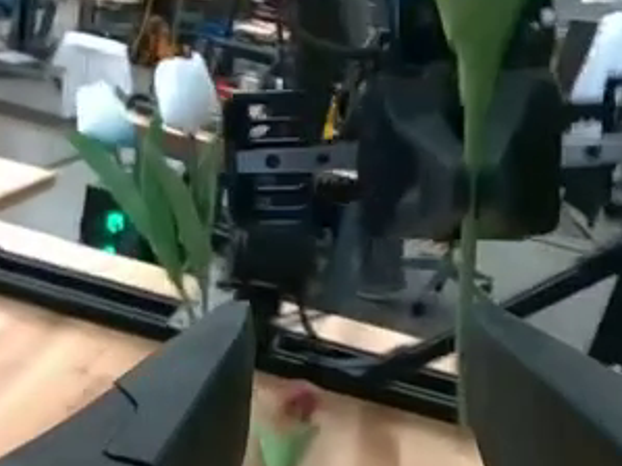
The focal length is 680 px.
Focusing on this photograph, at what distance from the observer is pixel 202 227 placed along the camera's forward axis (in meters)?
0.426

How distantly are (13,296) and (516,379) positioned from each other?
29.84 inches

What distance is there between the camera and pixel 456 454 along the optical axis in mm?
670

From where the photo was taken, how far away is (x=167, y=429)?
64 mm

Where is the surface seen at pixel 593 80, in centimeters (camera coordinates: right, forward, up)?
(10.3, 24.5, 5.6)

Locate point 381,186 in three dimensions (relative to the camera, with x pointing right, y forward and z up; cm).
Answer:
(2.4, 22.8, 1.6)

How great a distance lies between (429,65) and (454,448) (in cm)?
51.0

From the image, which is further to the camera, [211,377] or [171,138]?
[171,138]

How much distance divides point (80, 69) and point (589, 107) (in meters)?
5.345

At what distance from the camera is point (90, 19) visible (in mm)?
5350

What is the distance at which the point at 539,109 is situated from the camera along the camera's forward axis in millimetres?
227

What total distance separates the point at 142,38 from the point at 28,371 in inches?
202.16

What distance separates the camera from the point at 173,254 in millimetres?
426

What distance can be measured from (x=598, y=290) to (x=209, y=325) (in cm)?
65.6

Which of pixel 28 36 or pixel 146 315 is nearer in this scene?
pixel 146 315

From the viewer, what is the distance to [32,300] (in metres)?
0.747

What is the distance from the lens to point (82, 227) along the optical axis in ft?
7.947

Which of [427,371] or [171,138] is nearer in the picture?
[171,138]

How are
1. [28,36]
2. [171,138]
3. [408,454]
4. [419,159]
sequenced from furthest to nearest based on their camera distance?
[28,36] > [408,454] > [171,138] > [419,159]

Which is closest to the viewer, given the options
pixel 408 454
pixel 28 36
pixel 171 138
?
pixel 171 138

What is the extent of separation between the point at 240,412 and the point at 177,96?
13.63 inches

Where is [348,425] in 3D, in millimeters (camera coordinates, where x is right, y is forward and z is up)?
(37, 676, -192)

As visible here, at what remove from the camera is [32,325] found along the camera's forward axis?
0.706m
